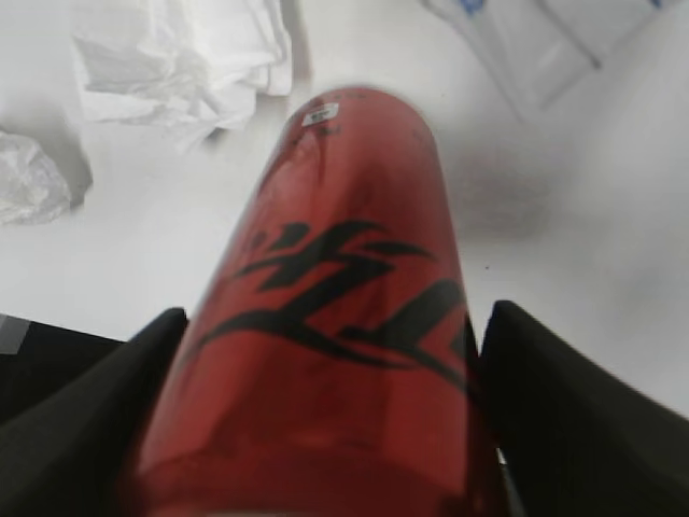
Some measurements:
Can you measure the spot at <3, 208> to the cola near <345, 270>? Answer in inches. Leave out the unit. 5.6
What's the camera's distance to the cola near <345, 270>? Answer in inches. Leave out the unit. 3.4
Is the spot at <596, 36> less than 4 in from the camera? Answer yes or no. no
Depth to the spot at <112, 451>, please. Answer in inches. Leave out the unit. 3.1
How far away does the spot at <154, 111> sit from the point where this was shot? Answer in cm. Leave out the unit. 15.6
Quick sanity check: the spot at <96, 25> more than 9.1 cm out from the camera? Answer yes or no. yes
